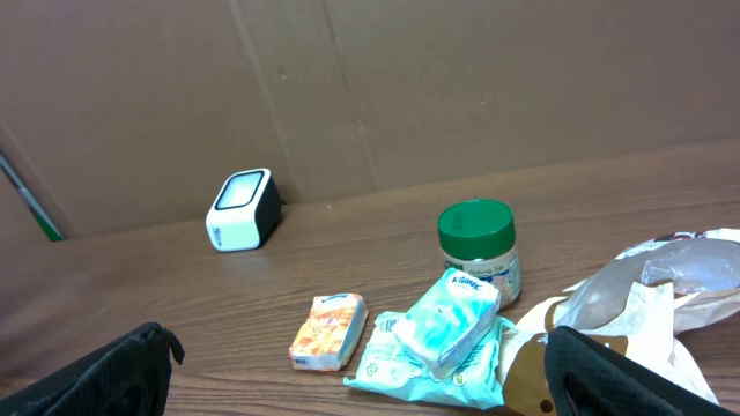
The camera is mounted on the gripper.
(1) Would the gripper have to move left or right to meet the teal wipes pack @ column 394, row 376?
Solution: Easy: right.
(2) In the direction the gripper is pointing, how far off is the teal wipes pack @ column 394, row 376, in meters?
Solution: Approx. 0.131 m.
